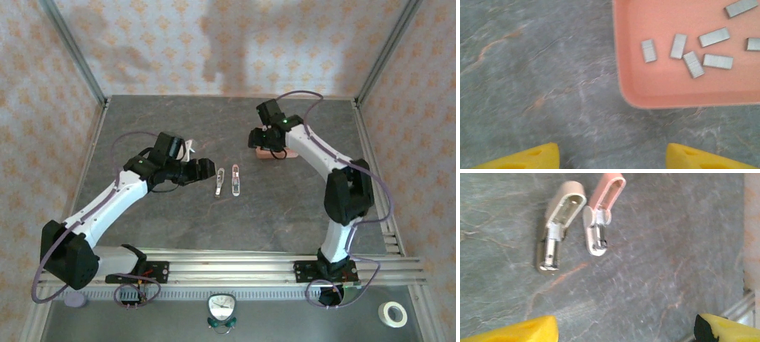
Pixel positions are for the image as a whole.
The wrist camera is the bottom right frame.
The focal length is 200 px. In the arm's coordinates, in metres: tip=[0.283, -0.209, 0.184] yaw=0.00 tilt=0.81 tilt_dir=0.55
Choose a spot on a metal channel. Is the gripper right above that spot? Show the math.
Metal channel: pixel (560, 223)
Going straight down, the gripper lands at: (522, 274)
Gap right in the picture: about 0.037 m
Gap up in the picture: about 0.056 m
Picture right, in the arm's axes = (cos(yaw), sin(yaw)) = (cos(0.00), sin(0.00)) = (1.000, 0.000)
Picture up, in the arm's axes = (-sin(yaw), cos(yaw)) = (0.000, 1.000)
Move = gap right * picture right + gap up * picture up = 0.037 * (1.000, 0.000) + 0.056 * (0.000, 1.000) = (0.037, 0.056) m
Target = tip + move = (0.283, -0.209) + (0.037, 0.056) = (0.320, -0.153) m
Distance to move = sqrt(0.037^2 + 0.056^2) = 0.067 m
Lined up (within 0.02 m)? 0.067 >= 0.02, so no
